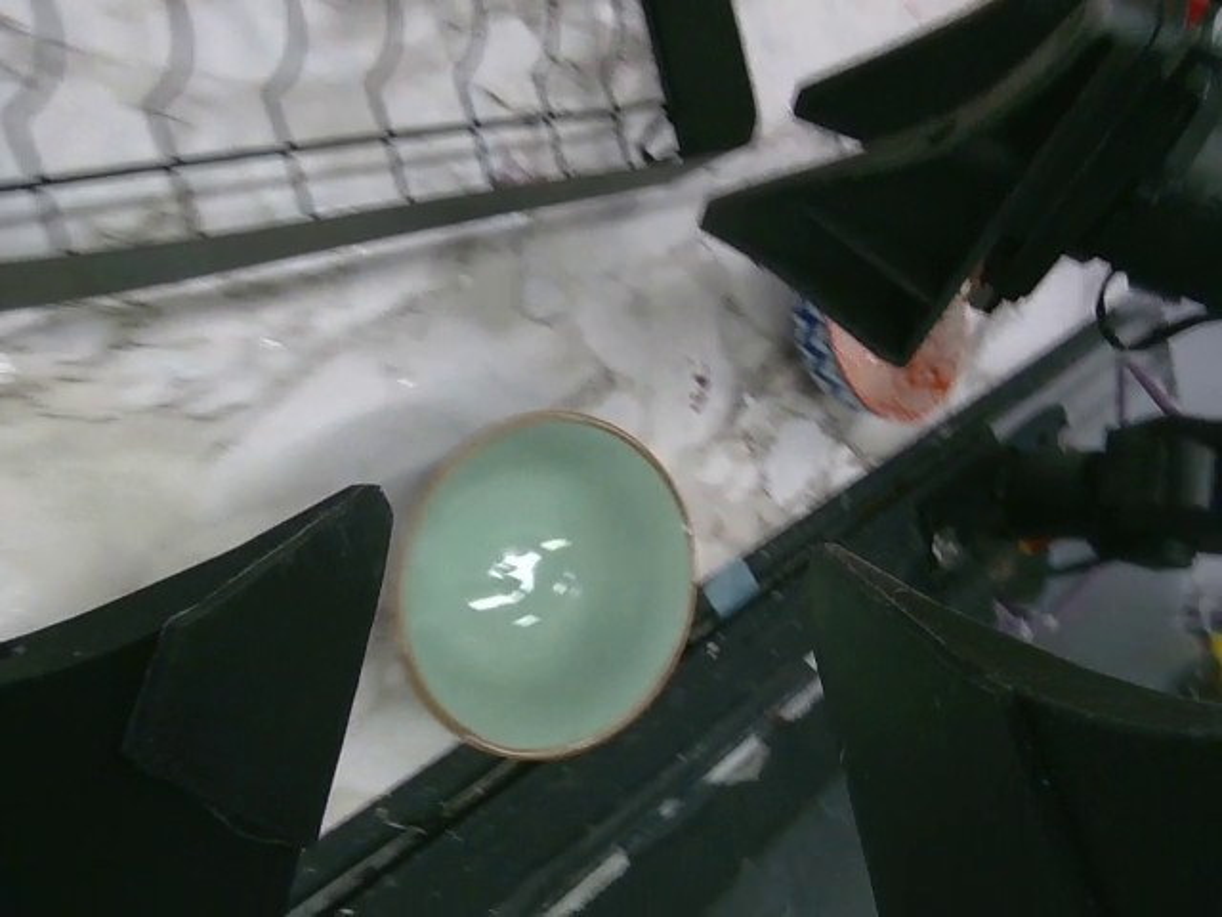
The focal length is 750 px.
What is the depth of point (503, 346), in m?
0.319
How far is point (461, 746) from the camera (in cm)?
30.7
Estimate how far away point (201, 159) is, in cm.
25.4
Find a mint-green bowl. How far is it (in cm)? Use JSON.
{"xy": [545, 587], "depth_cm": 30.9}
